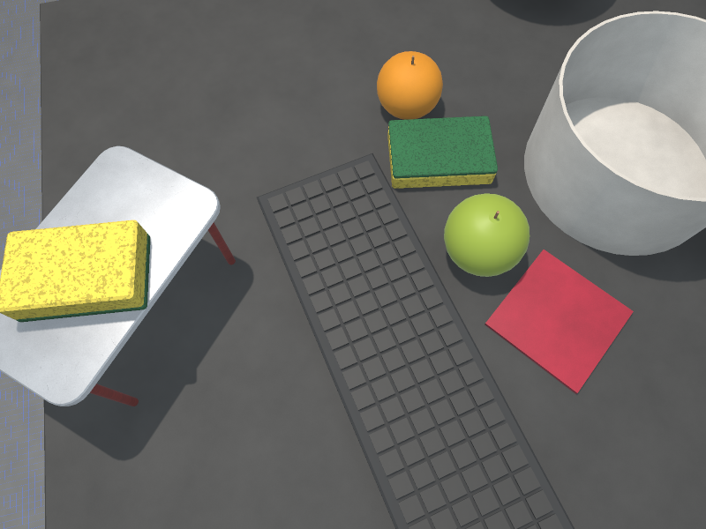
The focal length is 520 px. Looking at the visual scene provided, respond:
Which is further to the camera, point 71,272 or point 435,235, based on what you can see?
point 435,235

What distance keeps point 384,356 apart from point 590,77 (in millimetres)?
367

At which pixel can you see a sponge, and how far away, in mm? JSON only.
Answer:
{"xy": [75, 271], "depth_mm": 371}

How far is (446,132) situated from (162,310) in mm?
334

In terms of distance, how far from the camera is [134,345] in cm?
48.9

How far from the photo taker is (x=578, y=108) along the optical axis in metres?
0.580

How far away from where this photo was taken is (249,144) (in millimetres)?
572

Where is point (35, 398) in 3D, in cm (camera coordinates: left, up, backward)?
(78.3, -33.2, -129.5)

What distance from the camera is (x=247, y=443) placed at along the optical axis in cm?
45.5

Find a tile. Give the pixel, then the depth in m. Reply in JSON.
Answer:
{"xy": [559, 320], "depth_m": 0.489}

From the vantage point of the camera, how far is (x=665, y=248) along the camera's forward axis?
0.507 metres

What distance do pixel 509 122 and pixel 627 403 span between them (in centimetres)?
31.1

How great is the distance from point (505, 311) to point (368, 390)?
0.150 metres

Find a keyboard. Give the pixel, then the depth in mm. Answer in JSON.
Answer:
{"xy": [405, 359], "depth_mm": 467}

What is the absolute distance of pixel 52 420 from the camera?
0.464 metres

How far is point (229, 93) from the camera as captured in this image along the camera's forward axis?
59.9cm

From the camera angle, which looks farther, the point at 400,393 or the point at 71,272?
the point at 400,393

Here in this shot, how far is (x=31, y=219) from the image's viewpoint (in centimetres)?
148.5

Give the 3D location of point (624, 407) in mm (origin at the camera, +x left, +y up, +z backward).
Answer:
(-239, -126, -462)

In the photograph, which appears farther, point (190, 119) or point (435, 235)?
point (190, 119)
